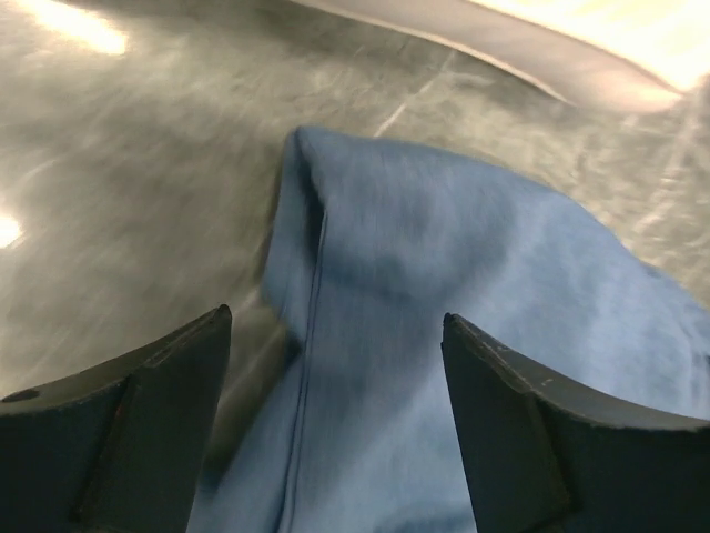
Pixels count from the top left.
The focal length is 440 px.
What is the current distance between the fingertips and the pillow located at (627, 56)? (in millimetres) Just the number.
127
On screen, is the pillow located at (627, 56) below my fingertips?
no
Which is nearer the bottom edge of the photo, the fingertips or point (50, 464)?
point (50, 464)
